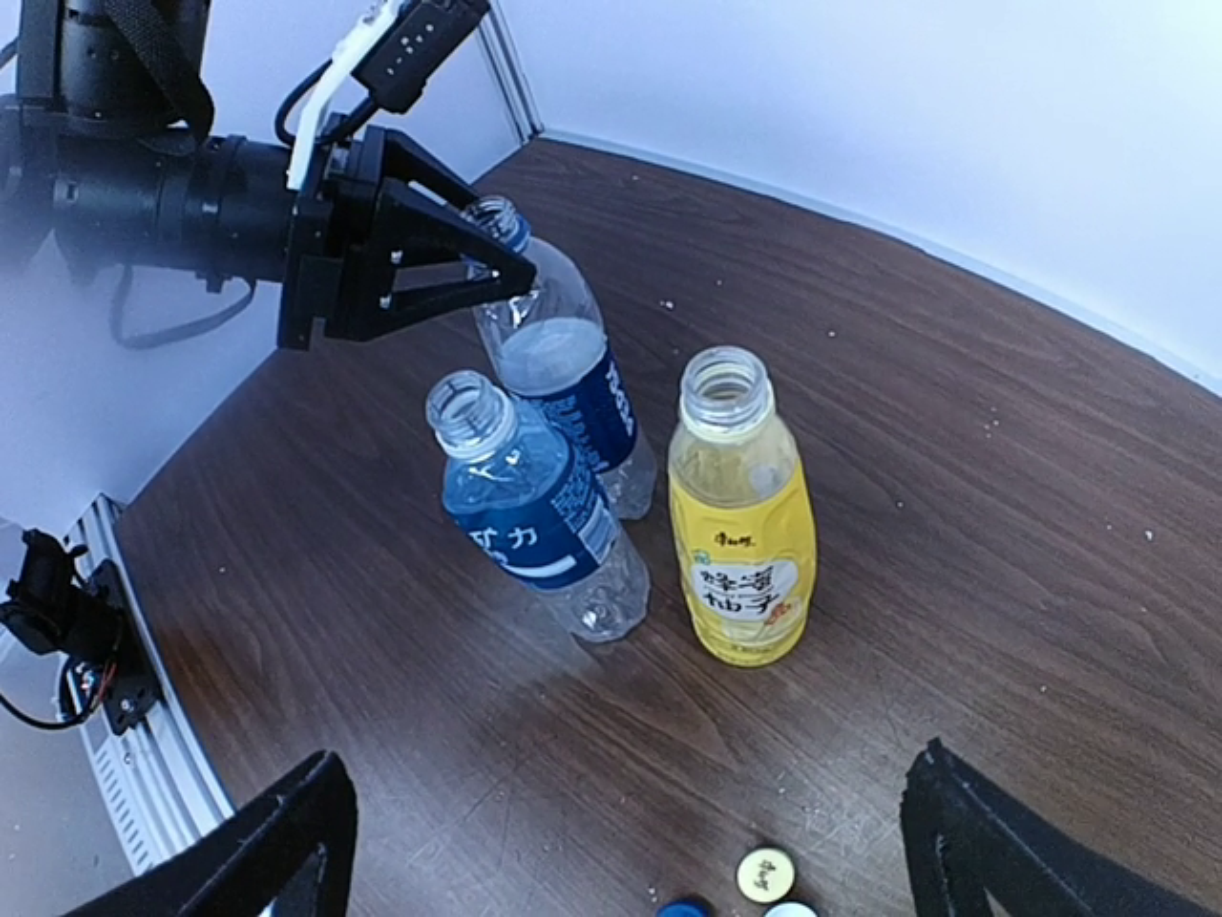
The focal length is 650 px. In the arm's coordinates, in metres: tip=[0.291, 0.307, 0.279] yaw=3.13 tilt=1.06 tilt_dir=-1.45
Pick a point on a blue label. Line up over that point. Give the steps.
Blue label: pixel (548, 543)
Where the gripper would land: (742, 844)
Gap right in the image ≈ -0.061 m
Gap up in the image ≈ 0.120 m
Image right, in the arm's axes = (cos(yaw), sin(yaw)) = (cos(3.13), sin(3.13)) = (-1.000, 0.012)
Image up, in the arm's axes = (-sin(yaw), cos(yaw)) = (-0.012, -1.000)
Move = gap right × image right + gap up × image up = -0.061 × (-1.000, 0.012) + 0.120 × (-0.012, -1.000) = (0.060, -0.121) m
Target = tip + move = (0.291, 0.307) + (0.060, -0.121) = (0.351, 0.186) m
Distance to move = √(0.060² + (-0.121)²) = 0.135 m
Already lined up (within 0.02 m)? 0.135 ≥ 0.02, so no
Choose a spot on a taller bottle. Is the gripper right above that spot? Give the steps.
Taller bottle: pixel (545, 339)
Where the gripper would land: (742, 844)
Gap right in the image ≈ -0.055 m
Gap up in the image ≈ 0.201 m
Image right, in the arm's axes = (cos(yaw), sin(yaw)) = (cos(3.13), sin(3.13)) = (-1.000, 0.012)
Image up, in the arm's axes = (-sin(yaw), cos(yaw)) = (-0.012, -1.000)
Move = gap right × image right + gap up × image up = -0.055 × (-1.000, 0.012) + 0.201 × (-0.012, -1.000) = (0.053, -0.202) m
Target = tip + move = (0.291, 0.307) + (0.053, -0.202) = (0.344, 0.105) m
Distance to move = √(0.053² + (-0.202)²) = 0.209 m
Lined up (within 0.02 m)? 0.209 ≥ 0.02, so no
